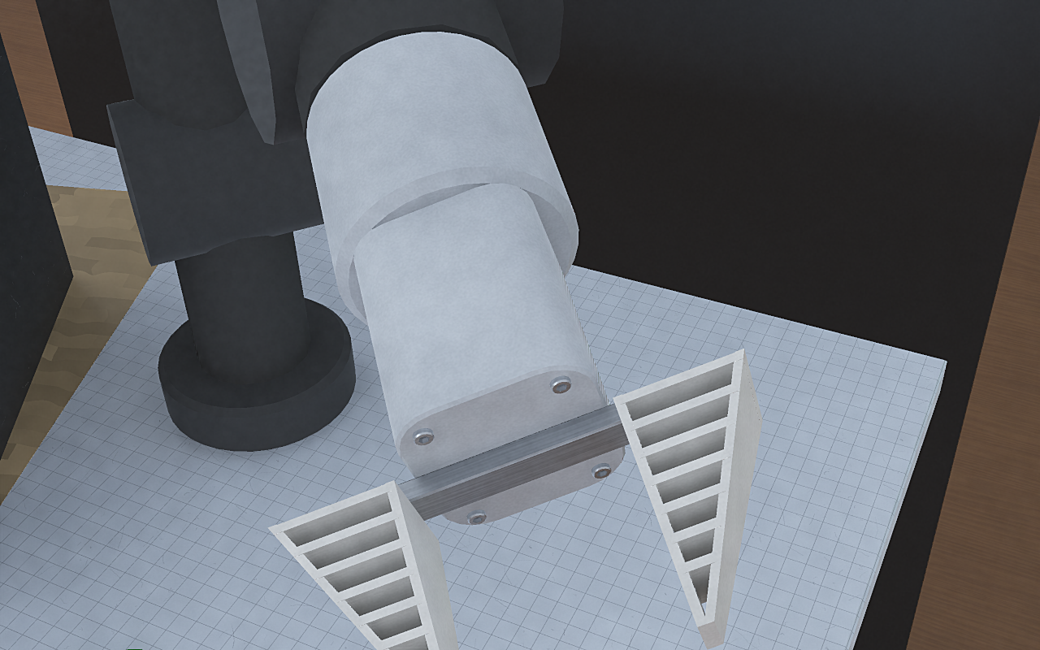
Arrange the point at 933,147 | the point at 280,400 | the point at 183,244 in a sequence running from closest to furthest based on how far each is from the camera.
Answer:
the point at 183,244
the point at 280,400
the point at 933,147

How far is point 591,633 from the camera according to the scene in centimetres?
66.8

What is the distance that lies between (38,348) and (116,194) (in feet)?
0.63

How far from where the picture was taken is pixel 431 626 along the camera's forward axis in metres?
0.29

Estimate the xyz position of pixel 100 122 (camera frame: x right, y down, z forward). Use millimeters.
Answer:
(-450, -218, 1407)

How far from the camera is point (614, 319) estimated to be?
866mm

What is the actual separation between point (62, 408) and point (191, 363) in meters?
0.09

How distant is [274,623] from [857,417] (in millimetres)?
361

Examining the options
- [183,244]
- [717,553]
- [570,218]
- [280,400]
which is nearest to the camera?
[717,553]

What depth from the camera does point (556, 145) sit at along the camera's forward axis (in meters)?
1.16

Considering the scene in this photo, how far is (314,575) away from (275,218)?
1.404 feet

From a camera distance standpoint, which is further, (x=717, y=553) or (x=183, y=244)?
(x=183, y=244)

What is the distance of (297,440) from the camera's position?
778 mm

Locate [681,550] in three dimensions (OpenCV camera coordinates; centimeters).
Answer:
(3.5, 4.9, 28.6)

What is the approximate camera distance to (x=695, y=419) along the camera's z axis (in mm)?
298

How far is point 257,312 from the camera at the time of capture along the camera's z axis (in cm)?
74.2

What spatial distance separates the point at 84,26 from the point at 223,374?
2.312ft

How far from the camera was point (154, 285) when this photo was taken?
90.9cm

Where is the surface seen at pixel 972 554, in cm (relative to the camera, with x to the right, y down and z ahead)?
(52.6, 26.6, 152.2)

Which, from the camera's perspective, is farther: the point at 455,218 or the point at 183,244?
the point at 183,244

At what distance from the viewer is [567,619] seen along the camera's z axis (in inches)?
26.58

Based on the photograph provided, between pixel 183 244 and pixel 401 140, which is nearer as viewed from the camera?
pixel 401 140

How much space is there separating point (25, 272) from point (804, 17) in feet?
1.92
